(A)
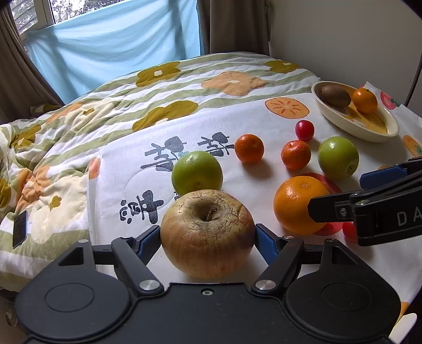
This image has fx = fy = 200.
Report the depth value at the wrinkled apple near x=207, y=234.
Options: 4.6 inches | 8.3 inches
4.6 inches
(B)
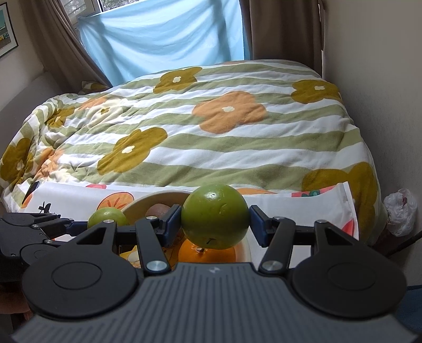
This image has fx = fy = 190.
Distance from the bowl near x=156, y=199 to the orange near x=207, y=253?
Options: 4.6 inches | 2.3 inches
4.6 inches
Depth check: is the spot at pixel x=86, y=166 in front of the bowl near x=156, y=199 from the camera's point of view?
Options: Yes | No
No
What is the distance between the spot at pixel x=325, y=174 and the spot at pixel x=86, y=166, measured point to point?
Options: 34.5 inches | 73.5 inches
34.5 inches
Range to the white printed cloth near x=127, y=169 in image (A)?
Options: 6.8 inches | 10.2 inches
10.2 inches
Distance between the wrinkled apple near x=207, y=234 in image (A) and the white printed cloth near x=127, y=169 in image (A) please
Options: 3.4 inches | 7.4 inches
7.4 inches
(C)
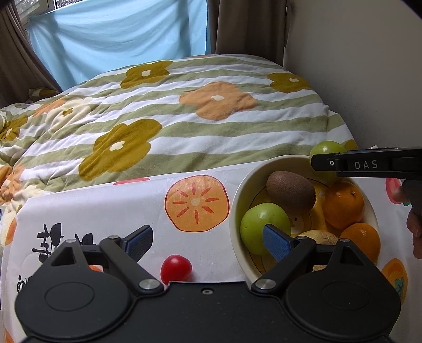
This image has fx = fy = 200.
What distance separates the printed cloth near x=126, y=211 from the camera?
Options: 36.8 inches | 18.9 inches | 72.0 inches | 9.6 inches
9.6 inches
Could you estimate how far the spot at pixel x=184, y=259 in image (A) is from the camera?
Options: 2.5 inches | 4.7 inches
4.7 inches
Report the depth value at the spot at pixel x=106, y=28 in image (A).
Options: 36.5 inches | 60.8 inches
36.5 inches
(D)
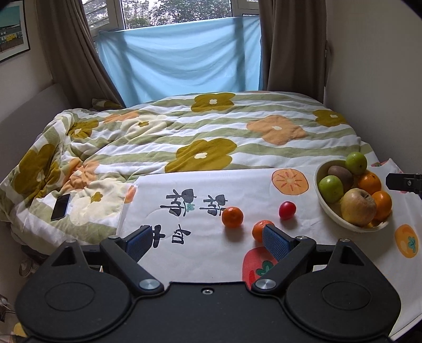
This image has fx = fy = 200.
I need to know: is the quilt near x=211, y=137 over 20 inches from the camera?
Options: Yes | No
Yes
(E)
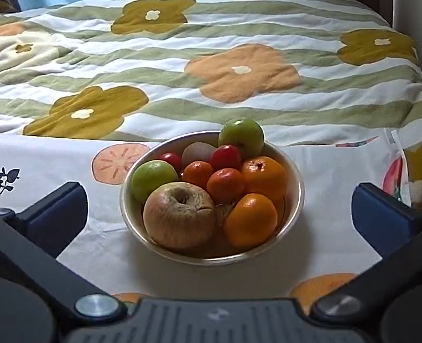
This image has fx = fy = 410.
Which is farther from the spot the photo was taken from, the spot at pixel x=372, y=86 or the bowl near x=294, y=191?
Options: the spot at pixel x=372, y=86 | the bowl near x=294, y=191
the spot at pixel x=372, y=86
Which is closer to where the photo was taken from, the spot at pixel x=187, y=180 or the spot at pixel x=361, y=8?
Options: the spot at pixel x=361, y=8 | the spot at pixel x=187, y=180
the spot at pixel x=187, y=180
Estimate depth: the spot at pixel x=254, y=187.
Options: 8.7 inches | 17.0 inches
17.0 inches
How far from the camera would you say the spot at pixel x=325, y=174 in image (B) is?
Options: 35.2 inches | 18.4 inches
18.4 inches
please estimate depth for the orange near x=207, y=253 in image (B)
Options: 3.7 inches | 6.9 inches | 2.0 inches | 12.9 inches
6.9 inches
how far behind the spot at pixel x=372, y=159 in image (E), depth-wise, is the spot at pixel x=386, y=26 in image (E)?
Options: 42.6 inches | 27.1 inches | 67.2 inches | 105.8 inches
27.1 inches
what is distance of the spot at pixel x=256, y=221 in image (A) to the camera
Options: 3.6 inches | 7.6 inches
7.6 inches
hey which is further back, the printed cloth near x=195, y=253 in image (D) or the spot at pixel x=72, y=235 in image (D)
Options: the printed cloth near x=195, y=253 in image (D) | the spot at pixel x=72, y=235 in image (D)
the spot at pixel x=72, y=235 in image (D)
